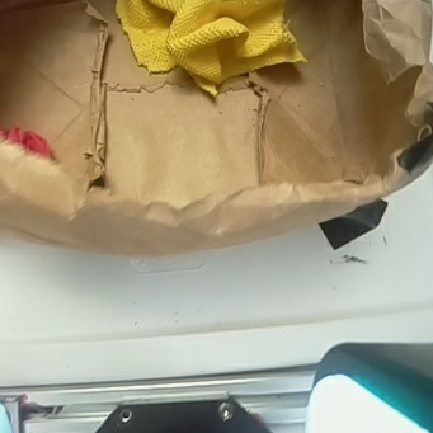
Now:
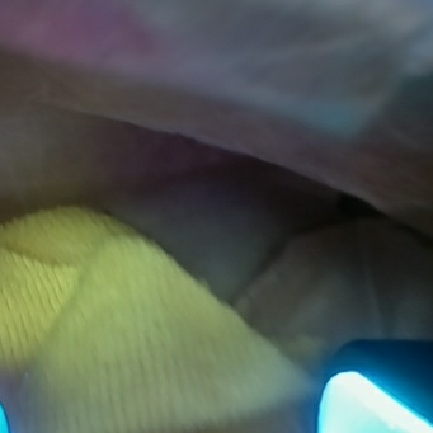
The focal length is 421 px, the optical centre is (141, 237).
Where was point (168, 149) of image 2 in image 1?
out of view
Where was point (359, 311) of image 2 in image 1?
[317, 23]
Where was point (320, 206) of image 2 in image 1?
out of view
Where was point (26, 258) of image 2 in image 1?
out of view
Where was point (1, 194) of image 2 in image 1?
out of view
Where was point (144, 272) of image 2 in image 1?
out of view
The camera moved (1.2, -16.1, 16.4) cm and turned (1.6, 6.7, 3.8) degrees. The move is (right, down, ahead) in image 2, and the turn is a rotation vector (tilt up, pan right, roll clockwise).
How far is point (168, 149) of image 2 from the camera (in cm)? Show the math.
Same point in image 1: out of view, so can't triangulate
Depth ≈ 11.1 cm
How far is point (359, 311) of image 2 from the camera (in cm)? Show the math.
Same point in image 1: (317, 23)
Lens distortion: too large to triangulate
Depth ≈ 11.9 cm
